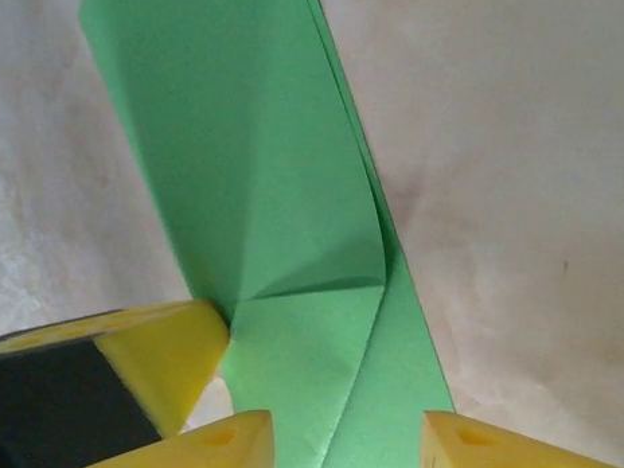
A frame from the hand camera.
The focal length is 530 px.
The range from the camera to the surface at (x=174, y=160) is 6.5 in.
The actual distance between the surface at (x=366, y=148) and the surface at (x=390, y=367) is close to 2.0 in.
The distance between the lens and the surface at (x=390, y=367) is 4.8 in.
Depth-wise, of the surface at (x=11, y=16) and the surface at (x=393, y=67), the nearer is the surface at (x=393, y=67).
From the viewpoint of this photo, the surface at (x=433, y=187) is 3.8 in away.
